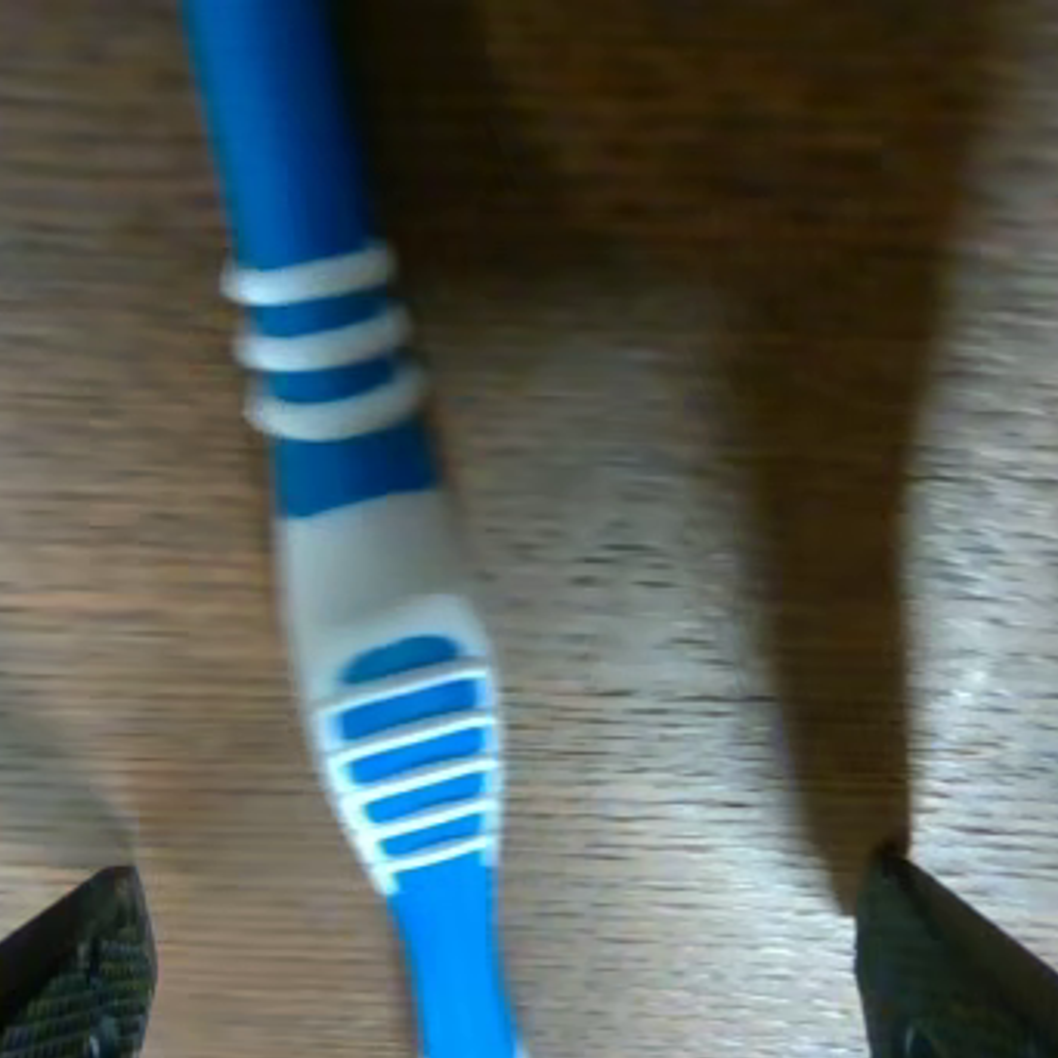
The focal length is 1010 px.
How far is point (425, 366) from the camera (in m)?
0.07
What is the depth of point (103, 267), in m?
0.06
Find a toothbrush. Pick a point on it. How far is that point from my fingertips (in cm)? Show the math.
Where the fingertips would meet: at (474, 922), depth ≈ 9.5 cm
Toothbrush: at (385, 635), depth ≈ 6.2 cm
Forward = object depth - fingertip depth = 6.2 - 9.5 = -3.3 cm
Right of the fingertips ≈ -0.5 cm
Down from the fingertips ≈ -3.0 cm
Straight-line distance = √(forward² + right² + down²) = √((-3.3)² + (-0.5)² + (-3.0)²) = 4.5 cm
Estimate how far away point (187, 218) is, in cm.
6.1
